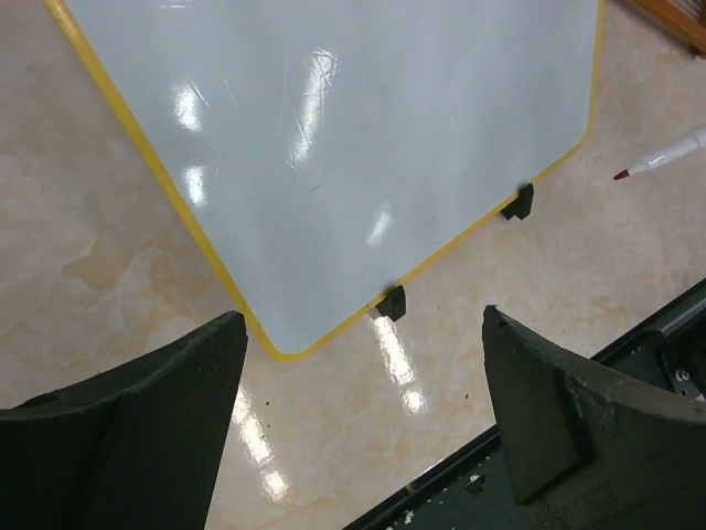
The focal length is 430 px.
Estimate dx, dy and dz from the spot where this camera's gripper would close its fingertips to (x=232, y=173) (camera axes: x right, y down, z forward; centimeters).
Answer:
(-6.3, -6.4, 6.3)

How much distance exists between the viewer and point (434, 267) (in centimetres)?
36.4

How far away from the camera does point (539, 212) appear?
0.411 metres

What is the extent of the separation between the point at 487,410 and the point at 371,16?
0.315 m

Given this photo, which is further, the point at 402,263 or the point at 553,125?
the point at 553,125

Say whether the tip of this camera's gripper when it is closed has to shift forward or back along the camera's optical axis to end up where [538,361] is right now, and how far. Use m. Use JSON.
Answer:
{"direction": "back", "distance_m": 0.052}

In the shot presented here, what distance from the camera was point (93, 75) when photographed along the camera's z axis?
163 millimetres

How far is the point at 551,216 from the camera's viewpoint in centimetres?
41.6

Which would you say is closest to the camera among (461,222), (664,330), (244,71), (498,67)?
(244,71)

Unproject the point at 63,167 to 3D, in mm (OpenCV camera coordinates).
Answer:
(-188, -63, 272)

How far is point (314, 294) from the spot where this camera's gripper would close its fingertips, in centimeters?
13.0

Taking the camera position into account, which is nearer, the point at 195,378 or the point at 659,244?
the point at 195,378

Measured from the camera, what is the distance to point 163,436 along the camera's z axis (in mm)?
91

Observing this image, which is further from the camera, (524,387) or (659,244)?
(659,244)

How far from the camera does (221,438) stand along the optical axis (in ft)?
0.412

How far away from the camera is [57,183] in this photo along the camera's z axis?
10.62 inches

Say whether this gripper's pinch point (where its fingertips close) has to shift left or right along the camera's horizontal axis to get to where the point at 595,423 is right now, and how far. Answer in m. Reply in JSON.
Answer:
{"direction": "right", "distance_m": 0.040}

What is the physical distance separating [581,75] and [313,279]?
0.282 meters

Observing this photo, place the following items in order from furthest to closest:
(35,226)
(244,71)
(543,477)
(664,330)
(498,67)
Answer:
(664,330) → (498,67) → (35,226) → (244,71) → (543,477)

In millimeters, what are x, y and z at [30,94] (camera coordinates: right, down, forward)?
(-207, -108, 268)

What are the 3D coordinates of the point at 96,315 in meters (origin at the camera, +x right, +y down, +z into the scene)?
(-0.167, 0.031, 0.272)

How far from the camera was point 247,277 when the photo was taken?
24.2cm

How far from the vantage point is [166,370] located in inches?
3.65

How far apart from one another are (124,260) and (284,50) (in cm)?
17.3

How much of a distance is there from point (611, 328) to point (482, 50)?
1.029ft

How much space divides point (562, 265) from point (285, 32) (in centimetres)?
33.6

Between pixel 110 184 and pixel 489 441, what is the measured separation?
357 millimetres
